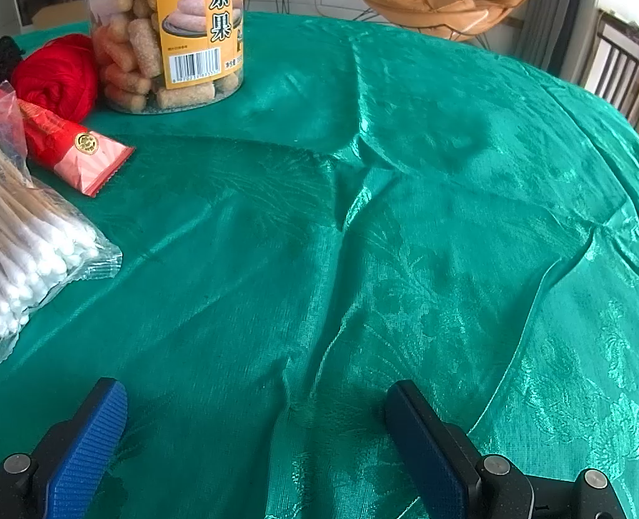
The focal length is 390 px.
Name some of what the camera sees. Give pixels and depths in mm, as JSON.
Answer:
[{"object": "red yarn ball", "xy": [59, 72], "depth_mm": 169}, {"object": "red flat packet", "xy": [69, 149], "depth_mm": 156}]

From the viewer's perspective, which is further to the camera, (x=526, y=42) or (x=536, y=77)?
(x=526, y=42)

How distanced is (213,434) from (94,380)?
0.144 ft

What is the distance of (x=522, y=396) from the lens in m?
0.122

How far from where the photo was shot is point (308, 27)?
370mm

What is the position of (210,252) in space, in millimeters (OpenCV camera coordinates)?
(-42, -3, 145)

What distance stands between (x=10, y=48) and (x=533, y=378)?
402 millimetres

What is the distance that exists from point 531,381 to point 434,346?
0.044 metres

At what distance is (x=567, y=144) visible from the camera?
275 millimetres

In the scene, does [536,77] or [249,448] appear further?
[536,77]

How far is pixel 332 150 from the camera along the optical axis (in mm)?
202

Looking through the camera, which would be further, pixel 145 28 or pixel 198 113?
pixel 198 113

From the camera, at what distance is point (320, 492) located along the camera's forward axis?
0.308ft

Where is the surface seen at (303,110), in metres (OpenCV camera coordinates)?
(-0.008, -0.093, 0.230)

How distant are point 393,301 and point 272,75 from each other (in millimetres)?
207

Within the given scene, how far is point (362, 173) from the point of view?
19.1 centimetres

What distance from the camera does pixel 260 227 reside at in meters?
0.158

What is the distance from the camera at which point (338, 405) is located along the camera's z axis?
113 mm
